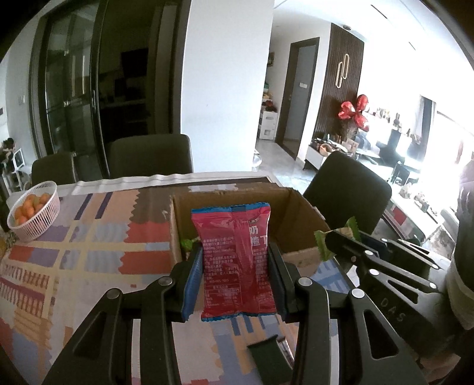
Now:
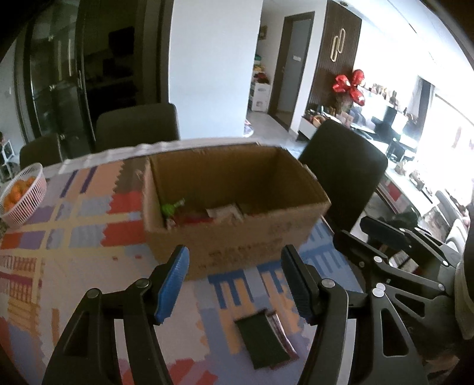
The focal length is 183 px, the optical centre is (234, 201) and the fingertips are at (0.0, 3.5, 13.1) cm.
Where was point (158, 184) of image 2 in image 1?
[178, 221]
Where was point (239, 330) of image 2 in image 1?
[251, 354]
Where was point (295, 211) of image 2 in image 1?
[306, 251]
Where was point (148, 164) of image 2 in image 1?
[171, 204]
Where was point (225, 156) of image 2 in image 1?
[241, 197]
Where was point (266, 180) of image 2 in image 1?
[278, 219]
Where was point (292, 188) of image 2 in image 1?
[303, 228]
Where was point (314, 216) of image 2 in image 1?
[322, 254]
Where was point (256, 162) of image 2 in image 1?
[269, 204]
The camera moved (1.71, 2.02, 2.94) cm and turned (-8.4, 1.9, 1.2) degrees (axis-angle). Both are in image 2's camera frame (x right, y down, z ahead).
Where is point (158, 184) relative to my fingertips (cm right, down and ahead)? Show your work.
Same point in image 1: (178, 221)
Lens distortion: too large to triangulate
Depth by eye ≈ 28.7 cm
Right of the camera ≈ -12.9 cm
Down from the camera ≈ -2.9 cm
Offset = (right, down, depth) - fingertips = (-12.9, -2.9, 28.7) - (0.0, 3.5, 13.1) = (-12.9, -6.4, 15.6) cm
Between the fingers? no
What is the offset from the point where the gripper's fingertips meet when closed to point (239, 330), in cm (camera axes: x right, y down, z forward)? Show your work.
Same point in image 1: (251, 354)
Lens distortion: too large to triangulate
Depth by eye ≈ 22.3 cm
Right of the camera ≈ 0.7 cm
Down from the camera ≈ 19.4 cm
Offset = (right, down, depth) - fingertips = (0.7, 19.4, 22.3) - (0.0, 3.5, 13.1) = (0.7, 15.9, 9.2) cm
Between the fingers? no
